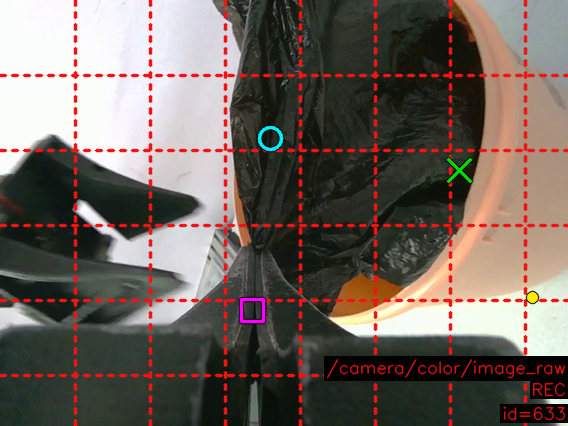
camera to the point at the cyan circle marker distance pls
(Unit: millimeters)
Approx. 149 mm.
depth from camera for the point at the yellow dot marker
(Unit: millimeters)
Approx. 378 mm.
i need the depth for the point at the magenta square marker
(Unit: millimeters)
Approx. 88 mm.
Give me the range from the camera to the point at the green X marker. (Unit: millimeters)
Approx. 203 mm.
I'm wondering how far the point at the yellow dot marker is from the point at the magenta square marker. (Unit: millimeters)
Approx. 384 mm.
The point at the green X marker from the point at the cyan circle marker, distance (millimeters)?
Approx. 110 mm.
